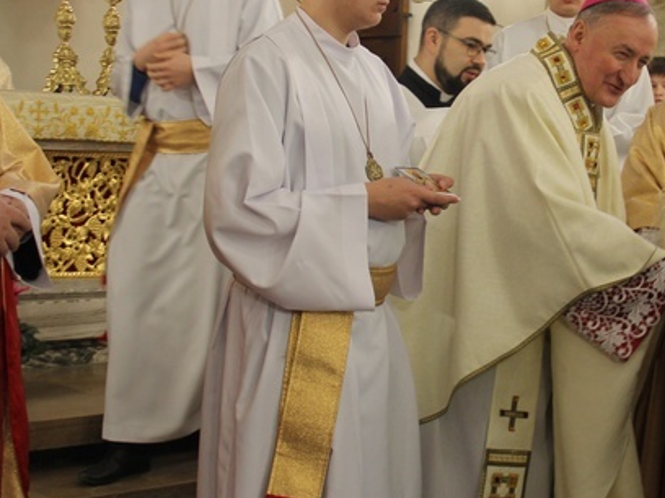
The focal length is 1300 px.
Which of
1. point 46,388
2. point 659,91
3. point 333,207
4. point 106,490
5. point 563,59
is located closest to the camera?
point 333,207

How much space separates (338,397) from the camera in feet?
10.2

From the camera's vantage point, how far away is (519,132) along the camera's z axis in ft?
11.8

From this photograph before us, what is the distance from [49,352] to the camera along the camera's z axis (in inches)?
247

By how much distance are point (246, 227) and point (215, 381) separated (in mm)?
523

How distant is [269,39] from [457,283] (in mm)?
912

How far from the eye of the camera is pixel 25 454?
348cm

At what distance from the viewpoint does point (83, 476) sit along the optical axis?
4.66 meters

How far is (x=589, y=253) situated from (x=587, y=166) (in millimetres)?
429

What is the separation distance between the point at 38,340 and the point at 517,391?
325 centimetres

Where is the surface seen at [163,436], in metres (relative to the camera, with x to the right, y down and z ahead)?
(-0.60, 0.67, 4.73)

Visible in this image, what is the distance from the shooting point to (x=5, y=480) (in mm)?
3421

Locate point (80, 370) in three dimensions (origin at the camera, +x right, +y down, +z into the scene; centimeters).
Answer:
(-116, 56, 612)

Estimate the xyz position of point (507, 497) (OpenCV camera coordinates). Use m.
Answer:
(0.49, 0.70, 3.63)

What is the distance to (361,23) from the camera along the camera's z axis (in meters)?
3.28

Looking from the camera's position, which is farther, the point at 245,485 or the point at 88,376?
the point at 88,376

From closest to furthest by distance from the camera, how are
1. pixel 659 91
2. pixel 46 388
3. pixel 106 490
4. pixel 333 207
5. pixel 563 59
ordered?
1. pixel 333 207
2. pixel 563 59
3. pixel 106 490
4. pixel 46 388
5. pixel 659 91

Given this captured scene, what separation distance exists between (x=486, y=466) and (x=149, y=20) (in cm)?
231

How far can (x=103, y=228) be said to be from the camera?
646 centimetres

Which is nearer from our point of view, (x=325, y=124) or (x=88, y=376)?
(x=325, y=124)

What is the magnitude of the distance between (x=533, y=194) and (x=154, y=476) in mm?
1973

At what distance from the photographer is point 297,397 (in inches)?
122

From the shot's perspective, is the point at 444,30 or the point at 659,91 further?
the point at 659,91
